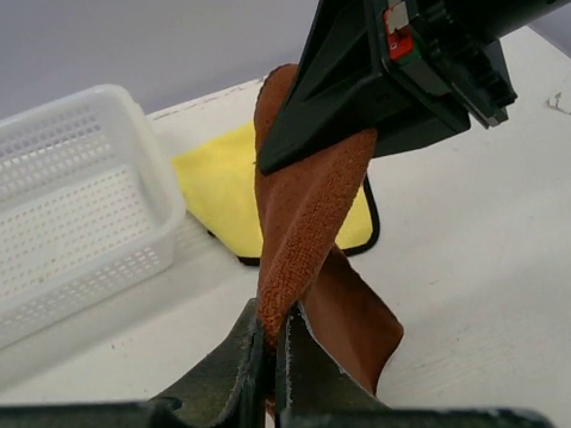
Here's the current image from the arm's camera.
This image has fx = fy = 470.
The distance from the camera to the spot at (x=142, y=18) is 0.622 m.
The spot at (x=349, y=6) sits 0.194 m from the camera.
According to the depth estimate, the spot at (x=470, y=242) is 0.522 m from the camera.
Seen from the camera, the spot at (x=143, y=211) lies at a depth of 0.592 m.
